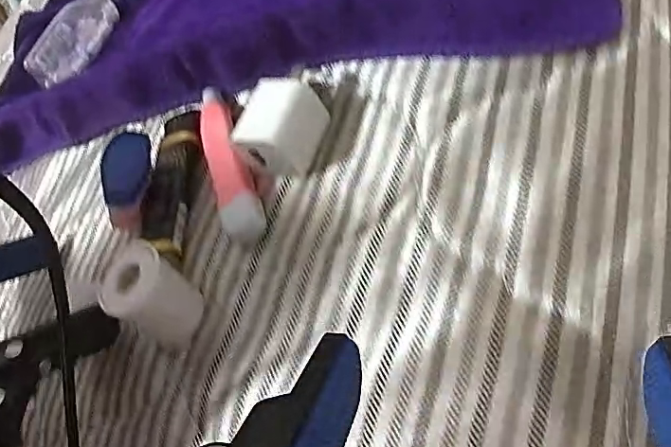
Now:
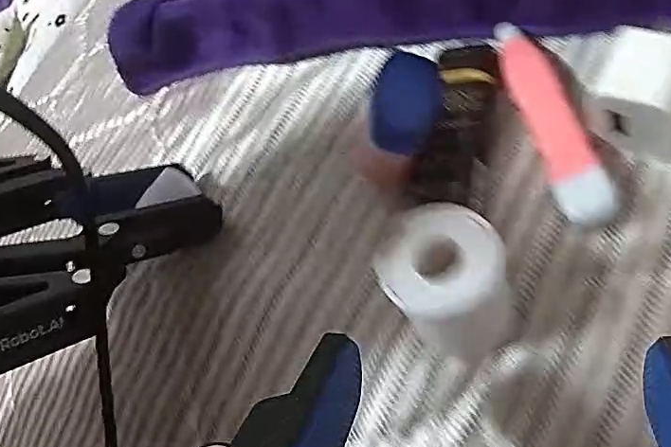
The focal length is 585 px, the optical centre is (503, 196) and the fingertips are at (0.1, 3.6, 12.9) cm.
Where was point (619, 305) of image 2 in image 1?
[262, 300]
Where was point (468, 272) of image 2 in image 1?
[140, 284]
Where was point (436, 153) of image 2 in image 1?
[154, 203]
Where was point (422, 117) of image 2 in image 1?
[133, 179]
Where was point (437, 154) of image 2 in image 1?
[154, 203]
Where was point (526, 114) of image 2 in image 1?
[208, 161]
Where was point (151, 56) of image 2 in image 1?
out of view
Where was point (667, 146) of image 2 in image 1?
[300, 166]
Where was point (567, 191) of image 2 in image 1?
[225, 216]
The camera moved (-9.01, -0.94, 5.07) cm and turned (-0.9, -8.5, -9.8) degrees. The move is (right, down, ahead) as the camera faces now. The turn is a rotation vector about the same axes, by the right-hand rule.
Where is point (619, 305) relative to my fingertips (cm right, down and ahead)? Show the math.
Same point in image 1: (262, 300)
Lens distortion: too large to triangulate
Estimated depth ≈ 15.0 cm
Right of the camera = (x − centre x) × depth / focal length = (619 − 503) × 15.0 / 585 = 3.0 cm
Down from the camera = (y − centre y) × depth / focal length = (305 − 196) × 15.0 / 585 = 2.8 cm
Offset = (right, down, depth) − fingertips = (3.0, 2.8, 15.0) − (0.1, 3.6, 12.9) = (2.9, -0.8, 2.1) cm
Between the fingers? no
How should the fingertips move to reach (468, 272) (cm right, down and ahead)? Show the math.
Same point in image 1: (140, 284)
Lens distortion: too large to triangulate
Estimated depth ≈ 13.3 cm
Right of the camera = (x − centre x) × depth / focal length = (468 − 503) × 13.3 / 585 = -0.8 cm
Down from the camera = (y − centre y) × depth / focal length = (272 − 196) × 13.3 / 585 = 1.7 cm
Offset = (right, down, depth) − fingertips = (-0.8, 1.7, 13.3) − (0.1, 3.6, 12.9) = (-0.9, -1.9, 0.4) cm
Between the fingers? maybe
